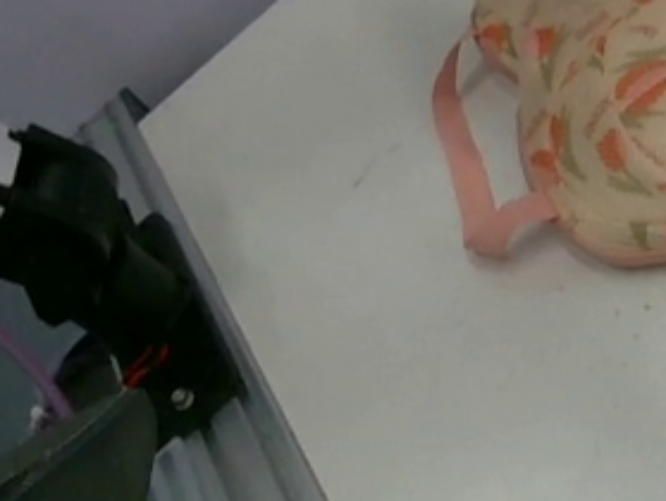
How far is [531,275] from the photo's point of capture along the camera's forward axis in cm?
49.3

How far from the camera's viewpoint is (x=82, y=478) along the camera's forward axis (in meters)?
0.120

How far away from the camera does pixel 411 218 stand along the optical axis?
0.569m

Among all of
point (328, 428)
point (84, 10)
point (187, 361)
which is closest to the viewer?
point (328, 428)

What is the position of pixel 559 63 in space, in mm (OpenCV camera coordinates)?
(124, -103, 505)

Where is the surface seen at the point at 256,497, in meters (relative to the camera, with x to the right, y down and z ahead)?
(-0.041, 0.135, 0.518)

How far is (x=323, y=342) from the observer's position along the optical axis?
55.6 centimetres

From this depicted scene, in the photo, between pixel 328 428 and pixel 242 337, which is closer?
pixel 328 428

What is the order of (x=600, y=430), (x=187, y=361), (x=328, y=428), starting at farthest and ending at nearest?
(x=187, y=361) → (x=328, y=428) → (x=600, y=430)

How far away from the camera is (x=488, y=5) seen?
1.890ft

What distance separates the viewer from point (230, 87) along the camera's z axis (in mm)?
777

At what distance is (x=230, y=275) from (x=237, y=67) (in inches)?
8.72

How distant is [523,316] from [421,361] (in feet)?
0.203

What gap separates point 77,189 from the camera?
0.548 metres

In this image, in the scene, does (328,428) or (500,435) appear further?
(328,428)

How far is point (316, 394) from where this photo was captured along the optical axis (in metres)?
0.536

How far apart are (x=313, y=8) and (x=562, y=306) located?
39.7 centimetres

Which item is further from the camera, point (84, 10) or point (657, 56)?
point (84, 10)

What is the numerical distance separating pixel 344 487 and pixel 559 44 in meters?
0.268

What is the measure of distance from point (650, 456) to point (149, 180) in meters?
0.481

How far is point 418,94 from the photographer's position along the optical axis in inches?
24.81

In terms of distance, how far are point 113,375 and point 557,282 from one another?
1.022ft

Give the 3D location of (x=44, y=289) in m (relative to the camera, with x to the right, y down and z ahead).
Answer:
(-0.162, 0.022, 0.551)
